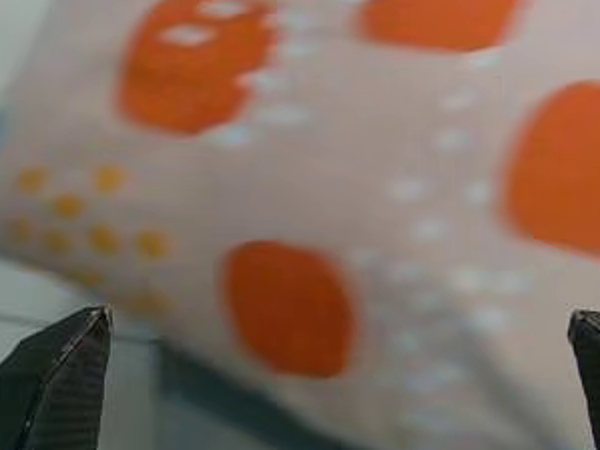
the spot at pixel column 326, row 149 distance from lens (cm) ... 30.7
the spot at pixel column 123, row 17 distance to camera (cm) ... 33.3
estimated 3D distance, the spot at pixel column 326, row 149 to the spot at pixel column 235, row 175 (cm) ... 4.0
